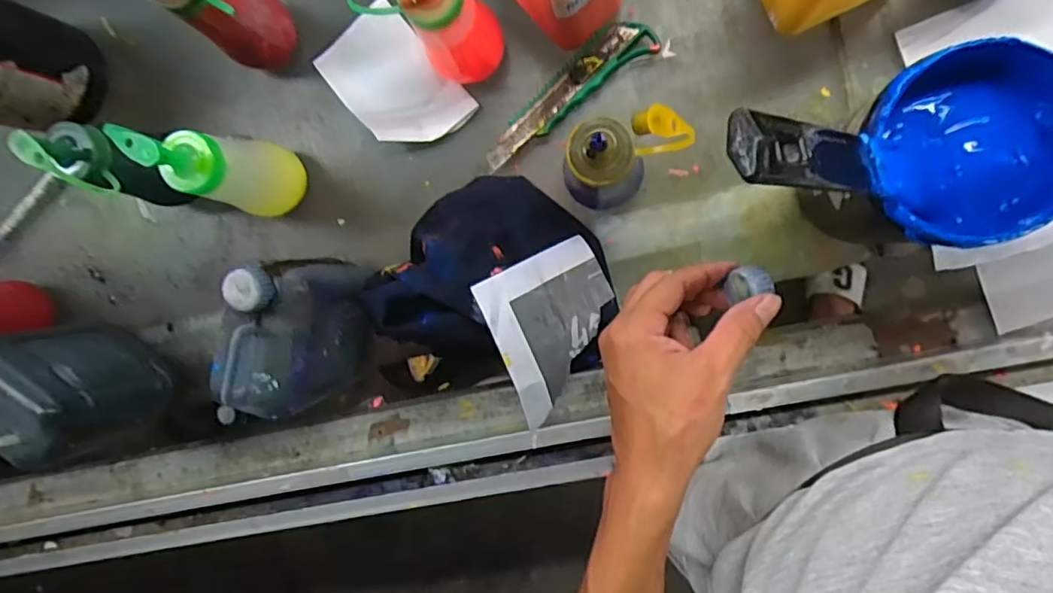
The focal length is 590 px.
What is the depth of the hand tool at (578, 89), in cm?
49.5
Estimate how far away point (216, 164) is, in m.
0.438
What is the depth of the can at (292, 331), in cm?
44.9
